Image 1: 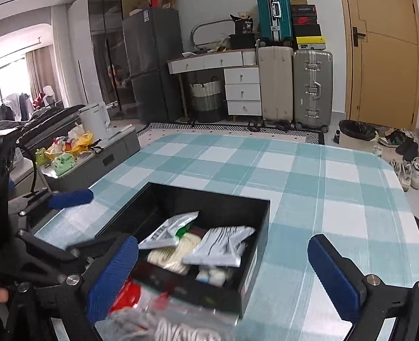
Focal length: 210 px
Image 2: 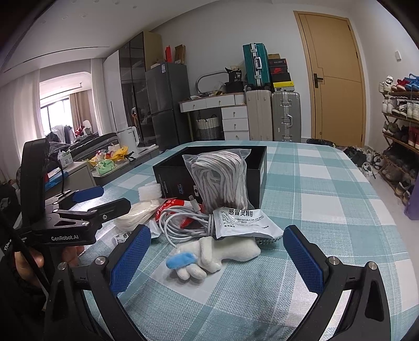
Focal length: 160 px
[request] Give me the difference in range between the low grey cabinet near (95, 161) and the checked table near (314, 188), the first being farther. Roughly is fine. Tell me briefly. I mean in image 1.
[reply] 59 cm more distance.
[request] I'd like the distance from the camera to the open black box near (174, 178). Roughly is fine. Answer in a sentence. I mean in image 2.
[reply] The open black box near (174, 178) sits about 25 cm away.
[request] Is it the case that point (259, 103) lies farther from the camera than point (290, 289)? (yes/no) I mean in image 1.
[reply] yes
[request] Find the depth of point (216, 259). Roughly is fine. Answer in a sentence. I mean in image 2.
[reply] The camera is 15 cm from point (216, 259).
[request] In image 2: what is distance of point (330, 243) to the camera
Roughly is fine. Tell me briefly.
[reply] Roughly 15 cm.
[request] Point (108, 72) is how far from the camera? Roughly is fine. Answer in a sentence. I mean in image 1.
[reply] The camera is 251 cm from point (108, 72).
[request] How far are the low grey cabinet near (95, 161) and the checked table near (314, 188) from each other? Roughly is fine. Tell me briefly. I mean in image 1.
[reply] ~97 cm
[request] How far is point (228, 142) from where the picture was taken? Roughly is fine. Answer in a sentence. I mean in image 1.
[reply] The camera is 57 cm from point (228, 142).
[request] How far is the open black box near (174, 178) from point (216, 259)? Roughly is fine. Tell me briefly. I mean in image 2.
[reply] Approximately 15 cm.
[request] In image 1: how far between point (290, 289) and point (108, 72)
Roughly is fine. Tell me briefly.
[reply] Somewhere around 321 cm.
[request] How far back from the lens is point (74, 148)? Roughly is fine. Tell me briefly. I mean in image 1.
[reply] 87 cm.
